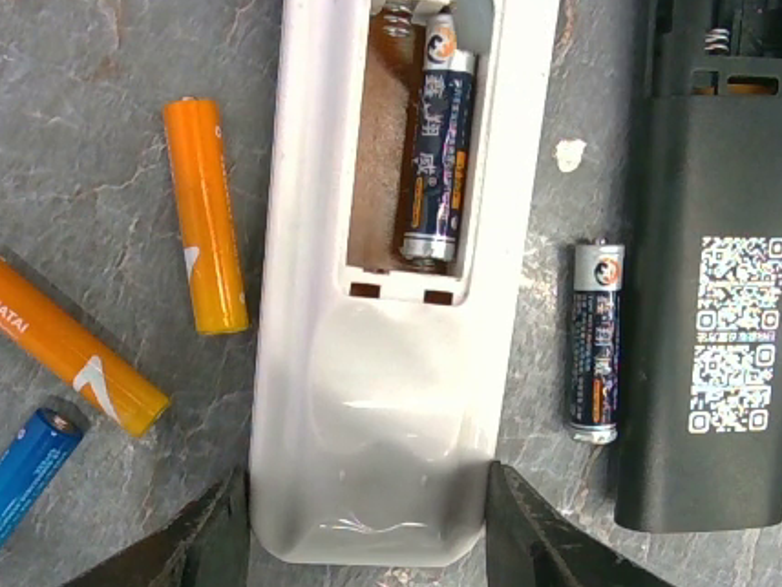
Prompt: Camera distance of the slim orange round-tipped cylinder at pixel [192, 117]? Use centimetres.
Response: about 12.9 cm

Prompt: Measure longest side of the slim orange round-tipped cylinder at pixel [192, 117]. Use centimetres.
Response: about 4.3 cm

